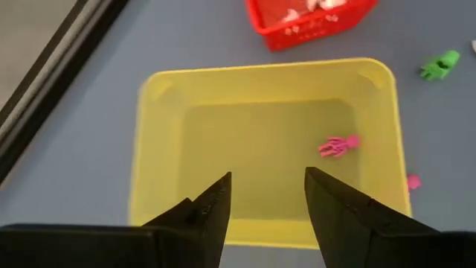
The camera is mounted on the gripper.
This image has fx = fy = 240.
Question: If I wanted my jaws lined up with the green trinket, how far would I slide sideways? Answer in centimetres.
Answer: Centering the tool tip on the green trinket calls for a sideways translation of 15.6 cm right.

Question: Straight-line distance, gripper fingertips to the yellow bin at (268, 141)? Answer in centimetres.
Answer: The gap from the gripper tips to the yellow bin is around 12.4 cm.

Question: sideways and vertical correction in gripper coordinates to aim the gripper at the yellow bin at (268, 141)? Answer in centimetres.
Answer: The alignment correction needed for the yellow bin at (268, 141) in the gripper frame is 1.6 cm right and 2.9 cm down.

